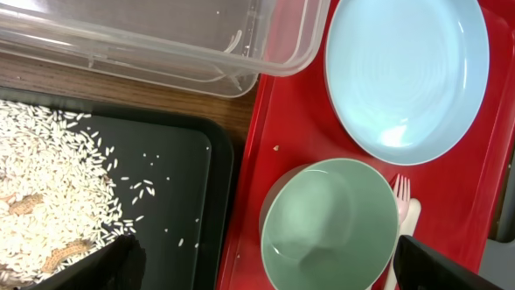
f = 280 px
end effector to the blue bowl at <407, 46> axial - 22 centimeters
the red tray at <456, 182> or the black tray at <188, 140> closer to end-of-arm tool - The black tray
claw alignment to the blue bowl at <407, 46> - Right by 13 centimeters; up by 4 centimeters
remaining gripper advance to the pale green bowl at <328, 218> - 14 centimeters
the pale green bowl at <328, 218> left/right of gripper - Right
